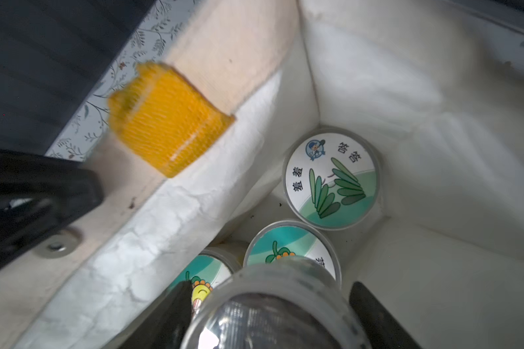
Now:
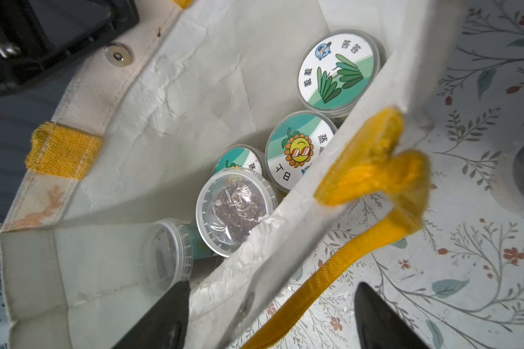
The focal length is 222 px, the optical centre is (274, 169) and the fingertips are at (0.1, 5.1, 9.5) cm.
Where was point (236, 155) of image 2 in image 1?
[202, 266]
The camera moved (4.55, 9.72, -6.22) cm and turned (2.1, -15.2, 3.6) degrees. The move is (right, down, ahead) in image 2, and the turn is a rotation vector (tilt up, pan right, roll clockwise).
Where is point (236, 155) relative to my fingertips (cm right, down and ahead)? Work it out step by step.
Same point in image 1: (202, 266)
Lens distortion: small
With the camera's turn undone = (202, 266) rotated by (-2.1, 15.2, -3.6) degrees = (269, 274)
Parallax in y = 274 − 155 = 119 px
Pixels from centre = 274 − 169 = 105 px
Depth = (focal length × move down − pixels from centre × move ahead) / parallax = (222 × 9.72 − 105 × (-6.22)) / 119 = (2157.84 − (-653.1)) / 119 = 2810.94 / 119 = 23.6 cm
Right of the camera = (x − centre x) × depth / focal length = (236 − 274) × 23.6 / 222 = -4.0 cm
Down from the camera = (y − centre y) × depth / focal length = (155 − 169) × 23.6 / 222 = -1.5 cm
From the fingertips = (right, down, depth) − fingertips = (-4.0, -1.5, 23.6) − (0.1, 5.1, 9.5) = (-4.1, -6.6, 14.1) cm
Between the fingers? no
